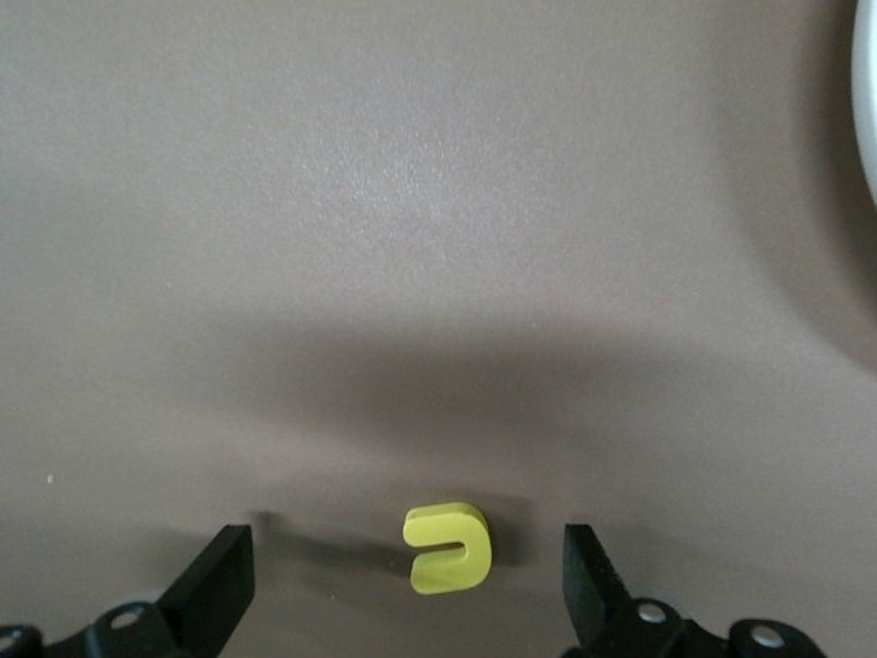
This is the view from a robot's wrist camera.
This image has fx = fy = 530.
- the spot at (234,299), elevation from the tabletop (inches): 0
